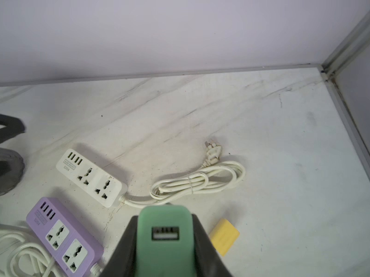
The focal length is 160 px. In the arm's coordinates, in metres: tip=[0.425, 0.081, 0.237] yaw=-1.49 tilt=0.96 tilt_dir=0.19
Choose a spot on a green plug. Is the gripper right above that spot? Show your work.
Green plug: pixel (165, 242)
Where the gripper would land: (164, 225)
Offset right in the image ≈ 0.004 m
Offset up in the image ≈ -0.007 m
Image right, in the arm's axes = (cos(yaw), sin(yaw)) = (cos(-1.49), sin(-1.49)) = (0.081, -0.997)
Image up, in the arm's axes = (-sin(yaw), cos(yaw)) = (0.997, 0.081)
Move = offset right × image right + offset up × image up = 0.004 × (0.081, -0.997) + (-0.007) × (0.997, 0.081) = (-0.007, -0.005) m
New position = tip + move = (0.425, 0.081) + (-0.007, -0.005) = (0.418, 0.076) m
Distance to move = √((-0.007)² + (-0.005)²) = 0.009 m
Lined up (within 0.02 m)? 0.009 < 0.02, so yes
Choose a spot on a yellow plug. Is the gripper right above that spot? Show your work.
Yellow plug: pixel (223, 236)
Where the gripper would land: (164, 225)
Offset right in the image ≈ 0.065 m
Offset up in the image ≈ -0.012 m
Image right, in the arm's axes = (cos(yaw), sin(yaw)) = (cos(-1.49), sin(-1.49)) = (0.081, -0.997)
Image up, in the arm's axes = (-sin(yaw), cos(yaw)) = (0.997, 0.081)
Move = offset right × image right + offset up × image up = 0.065 × (0.081, -0.997) + (-0.012) × (0.997, 0.081) = (-0.007, -0.066) m
New position = tip + move = (0.425, 0.081) + (-0.007, -0.066) = (0.418, 0.015) m
Distance to move = √((-0.007)² + (-0.066)²) = 0.066 m
Lined up (within 0.02 m)? 0.066 ≥ 0.02, so no
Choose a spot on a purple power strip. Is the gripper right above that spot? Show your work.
Purple power strip: pixel (64, 239)
Where the gripper would land: (164, 225)
Offset right in the image ≈ -0.205 m
Offset up in the image ≈ -0.024 m
Image right, in the arm's axes = (cos(yaw), sin(yaw)) = (cos(-1.49), sin(-1.49)) = (0.081, -0.997)
Image up, in the arm's axes = (-sin(yaw), cos(yaw)) = (0.997, 0.081)
Move = offset right × image right + offset up × image up = -0.205 × (0.081, -0.997) + (-0.024) × (0.997, 0.081) = (-0.041, 0.202) m
New position = tip + move = (0.425, 0.081) + (-0.041, 0.202) = (0.384, 0.283) m
Distance to move = √((-0.041)² + 0.202²) = 0.206 m
Lined up (within 0.02 m)? 0.206 ≥ 0.02, so no
